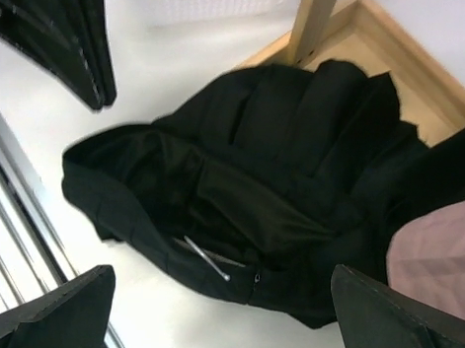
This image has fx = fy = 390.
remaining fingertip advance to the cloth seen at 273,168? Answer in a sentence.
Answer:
Projected onto the approach axis, the distance from the fingertips to the cloth seen at 273,168 comes to 23 cm.
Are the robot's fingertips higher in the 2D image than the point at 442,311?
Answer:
Yes.
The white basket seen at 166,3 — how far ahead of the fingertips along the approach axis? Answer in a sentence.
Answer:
The white basket seen at 166,3 lies ahead of the gripper tips, along the gripper axis, by 43 cm.
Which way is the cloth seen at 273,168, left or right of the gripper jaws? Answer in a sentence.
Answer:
The cloth seen at 273,168 is positioned to the gripper's right.
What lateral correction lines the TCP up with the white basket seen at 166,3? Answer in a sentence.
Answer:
For the fingers to line up with the white basket seen at 166,3, the hand should shift 7 cm to the left.
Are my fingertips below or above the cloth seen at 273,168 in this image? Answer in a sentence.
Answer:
The fingertips appear below the cloth seen at 273,168 in the image.
